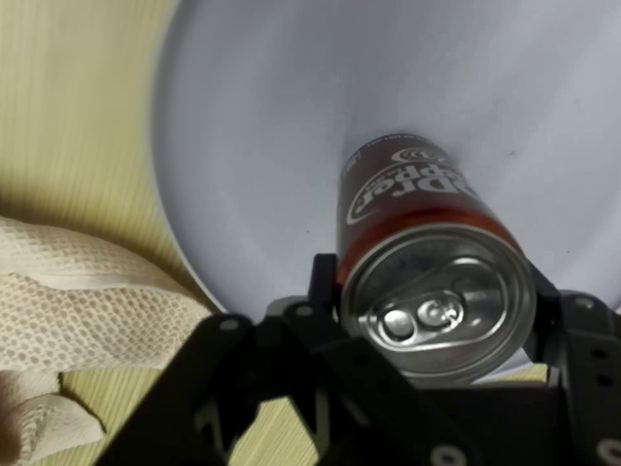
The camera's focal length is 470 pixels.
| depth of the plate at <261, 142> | 23.4 cm |
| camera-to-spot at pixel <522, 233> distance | 24.3 cm |
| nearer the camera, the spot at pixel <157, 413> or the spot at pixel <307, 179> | the spot at pixel <157, 413> |
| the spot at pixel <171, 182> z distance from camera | 23.7 cm |
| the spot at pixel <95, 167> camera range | 25.1 cm |
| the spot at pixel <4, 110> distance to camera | 24.1 cm |
